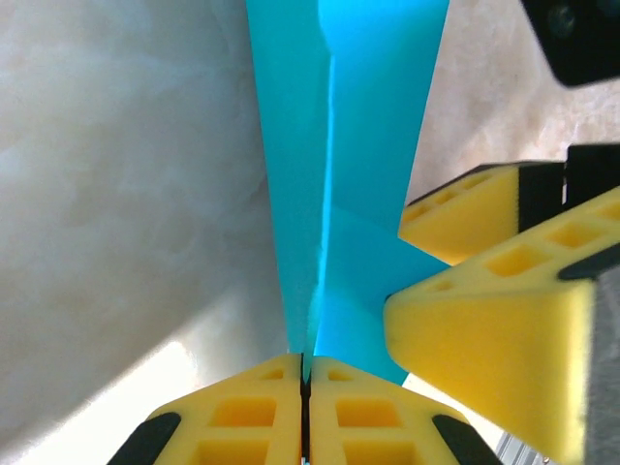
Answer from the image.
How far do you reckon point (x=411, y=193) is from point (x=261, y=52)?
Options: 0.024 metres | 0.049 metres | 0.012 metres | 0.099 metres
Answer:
0.099 metres
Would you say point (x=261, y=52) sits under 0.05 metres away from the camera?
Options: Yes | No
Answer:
No
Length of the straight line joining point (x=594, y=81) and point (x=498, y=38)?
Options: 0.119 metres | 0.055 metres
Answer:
0.119 metres
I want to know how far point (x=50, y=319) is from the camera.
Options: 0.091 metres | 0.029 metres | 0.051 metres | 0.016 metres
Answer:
0.091 metres
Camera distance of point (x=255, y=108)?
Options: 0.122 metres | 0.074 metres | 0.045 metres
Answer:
0.122 metres
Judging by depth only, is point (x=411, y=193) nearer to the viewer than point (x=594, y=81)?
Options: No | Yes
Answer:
No
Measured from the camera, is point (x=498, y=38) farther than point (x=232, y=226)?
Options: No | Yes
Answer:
Yes
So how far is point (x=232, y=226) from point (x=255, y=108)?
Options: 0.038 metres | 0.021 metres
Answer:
0.038 metres
